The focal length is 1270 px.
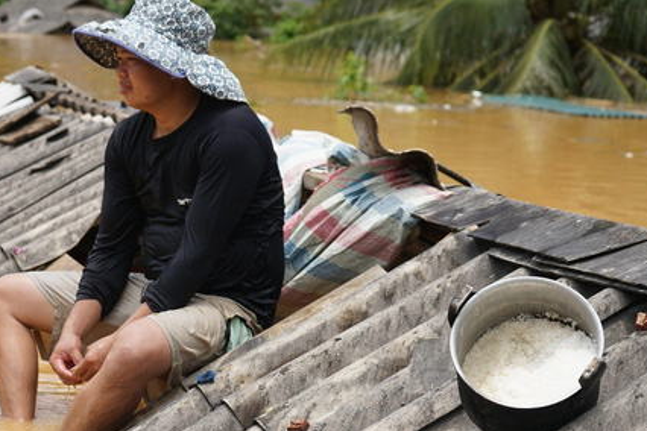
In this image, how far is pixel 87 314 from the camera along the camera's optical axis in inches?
167

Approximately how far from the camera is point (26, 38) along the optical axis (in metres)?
42.3

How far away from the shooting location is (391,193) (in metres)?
4.71

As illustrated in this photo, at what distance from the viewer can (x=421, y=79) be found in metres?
22.2

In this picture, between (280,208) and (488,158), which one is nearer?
(280,208)

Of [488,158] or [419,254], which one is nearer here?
[419,254]

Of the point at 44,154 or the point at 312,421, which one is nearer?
the point at 312,421

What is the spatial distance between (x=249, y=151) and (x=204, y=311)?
54cm

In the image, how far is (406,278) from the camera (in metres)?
4.21

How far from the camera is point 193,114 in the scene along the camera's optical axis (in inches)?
164

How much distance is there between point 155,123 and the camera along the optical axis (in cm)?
429

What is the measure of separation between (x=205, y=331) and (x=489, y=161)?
9.73m

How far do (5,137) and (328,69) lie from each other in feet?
54.4

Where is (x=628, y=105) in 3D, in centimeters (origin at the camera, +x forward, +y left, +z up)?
(2025, -478, 173)

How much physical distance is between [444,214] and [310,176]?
2.95 ft

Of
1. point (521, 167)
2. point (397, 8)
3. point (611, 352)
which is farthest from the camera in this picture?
point (397, 8)

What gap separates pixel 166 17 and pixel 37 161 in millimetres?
4100

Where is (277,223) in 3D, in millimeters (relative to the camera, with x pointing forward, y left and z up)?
(4228, 155, -28)

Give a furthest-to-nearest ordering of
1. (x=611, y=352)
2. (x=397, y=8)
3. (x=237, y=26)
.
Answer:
(x=237, y=26) → (x=397, y=8) → (x=611, y=352)

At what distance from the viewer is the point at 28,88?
976 centimetres

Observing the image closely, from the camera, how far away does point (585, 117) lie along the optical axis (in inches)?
722

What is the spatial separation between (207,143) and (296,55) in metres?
18.0

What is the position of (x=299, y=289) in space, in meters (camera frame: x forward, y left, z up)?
(4.64, 0.09, -0.27)
